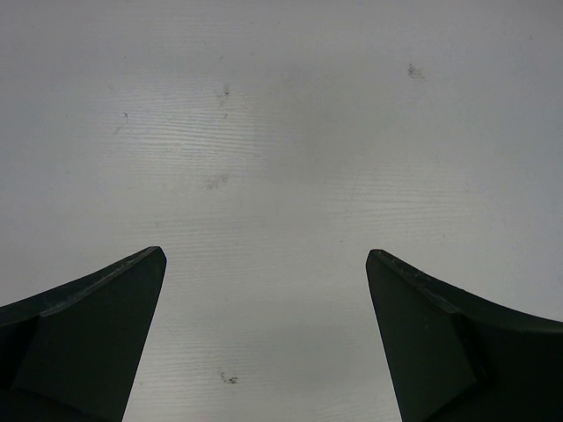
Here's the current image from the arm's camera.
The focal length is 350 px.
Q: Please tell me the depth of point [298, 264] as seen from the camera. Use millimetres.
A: roughly 332 millimetres
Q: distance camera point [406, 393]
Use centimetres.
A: roughly 10.5 centimetres
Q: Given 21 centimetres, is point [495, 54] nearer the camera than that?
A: no
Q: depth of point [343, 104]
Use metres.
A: roughly 0.339 metres
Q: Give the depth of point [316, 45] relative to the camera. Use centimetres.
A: roughly 33.7 centimetres
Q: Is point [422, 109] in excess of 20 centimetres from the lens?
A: yes
